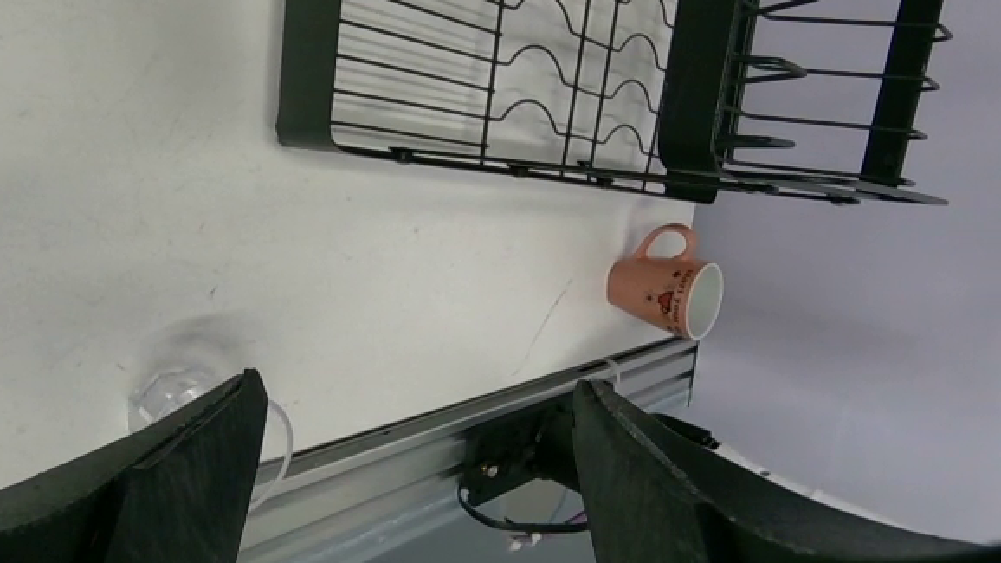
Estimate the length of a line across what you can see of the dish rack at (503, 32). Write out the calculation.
True size ≈ 31.0 cm
Edge pixels: (284, 46), (932, 46)
Size in pixels = 932 − 284 = 648 px
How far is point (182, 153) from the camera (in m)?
0.336
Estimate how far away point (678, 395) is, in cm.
80.7
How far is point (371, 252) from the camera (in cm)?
43.4
